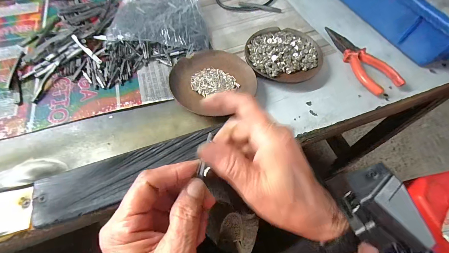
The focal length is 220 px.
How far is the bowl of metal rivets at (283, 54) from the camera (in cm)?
33.7
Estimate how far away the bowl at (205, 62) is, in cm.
30.3
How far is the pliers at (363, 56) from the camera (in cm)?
34.3
